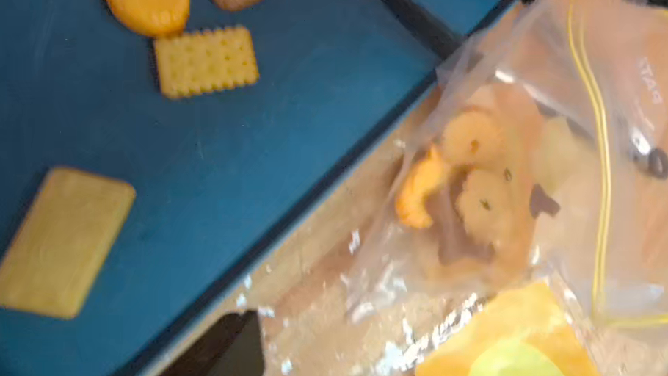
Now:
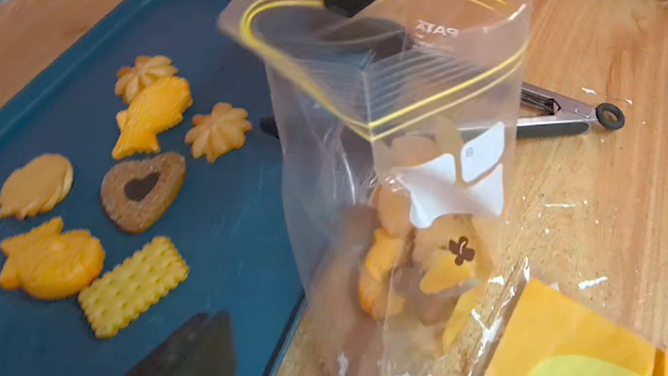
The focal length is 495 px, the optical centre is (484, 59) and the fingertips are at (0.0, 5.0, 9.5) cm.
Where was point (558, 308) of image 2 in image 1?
[543, 305]
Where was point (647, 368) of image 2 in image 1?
out of view
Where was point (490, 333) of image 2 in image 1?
[480, 293]
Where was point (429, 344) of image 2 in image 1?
[431, 268]
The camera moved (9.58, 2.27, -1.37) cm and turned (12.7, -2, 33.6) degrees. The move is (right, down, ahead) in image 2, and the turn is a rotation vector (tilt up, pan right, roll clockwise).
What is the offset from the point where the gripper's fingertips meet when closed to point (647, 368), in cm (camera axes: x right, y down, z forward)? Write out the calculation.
Same point in image 1: out of view, so can't triangulate
Depth by eye ≈ 25.4 cm
Right of the camera ≈ 8.4 cm
Down from the camera ≈ 14.9 cm
From the fingertips = (right, down, depth) - fingertips = (8.4, 14.9, 25.4) - (0.0, 5.0, 9.5) = (8.4, 9.9, 15.9) cm
If I closed now, would that point be between the fingertips? no
